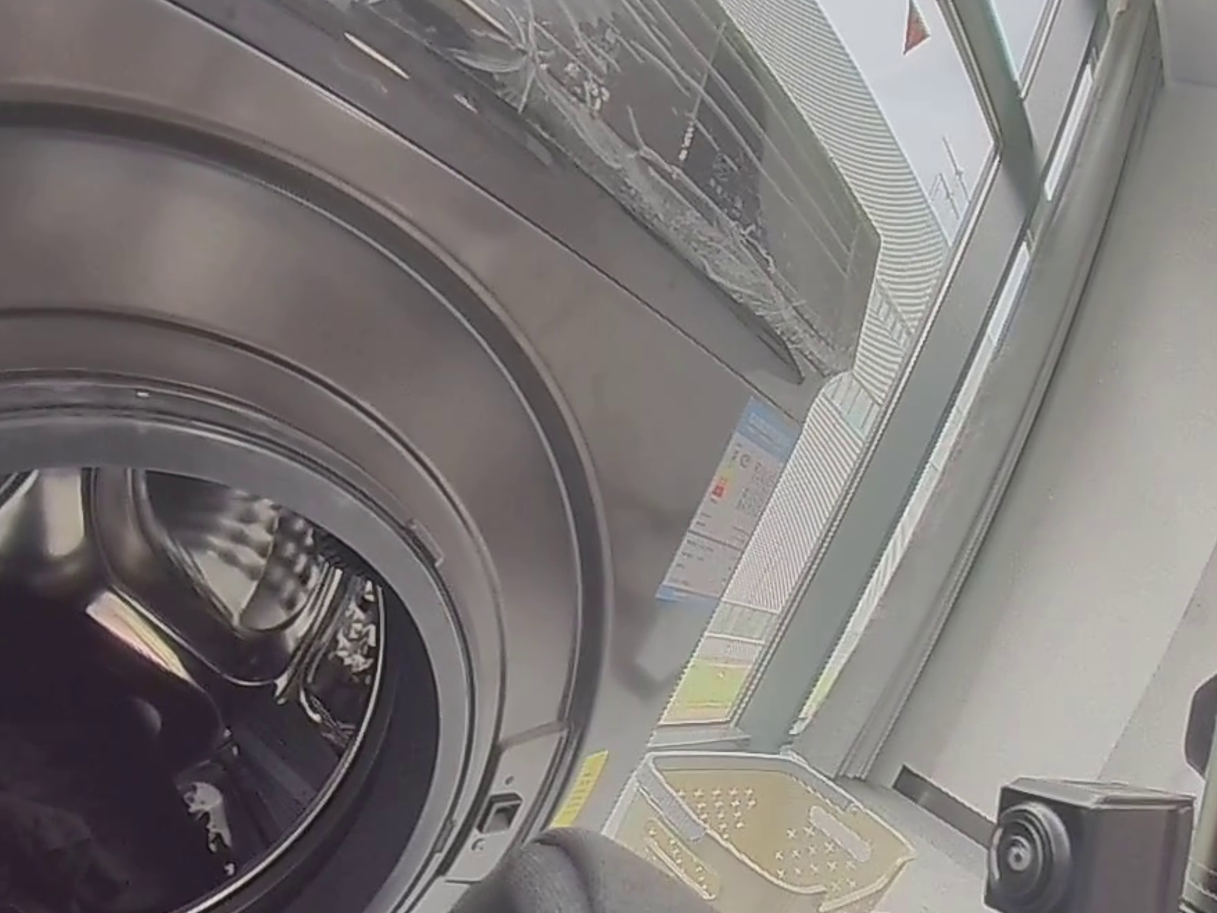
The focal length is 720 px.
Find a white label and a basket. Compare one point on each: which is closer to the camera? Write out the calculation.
White label: at (732, 507), depth ≈ 37.9 cm
Basket: at (806, 854), depth ≈ 100.4 cm
Compare the depths: 37.9 < 100.4
Answer: white label
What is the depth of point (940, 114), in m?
1.541
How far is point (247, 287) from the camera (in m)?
0.178
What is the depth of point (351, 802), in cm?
36.0
